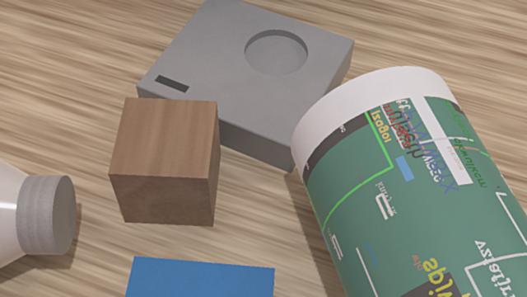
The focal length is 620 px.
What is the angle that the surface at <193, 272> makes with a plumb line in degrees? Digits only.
90
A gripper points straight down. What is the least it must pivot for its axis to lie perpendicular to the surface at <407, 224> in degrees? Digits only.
28
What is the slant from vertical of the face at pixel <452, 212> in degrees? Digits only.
83
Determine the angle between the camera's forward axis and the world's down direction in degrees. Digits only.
36
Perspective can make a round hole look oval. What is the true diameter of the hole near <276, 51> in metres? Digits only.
0.03
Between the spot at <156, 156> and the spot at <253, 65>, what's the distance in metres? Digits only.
0.08
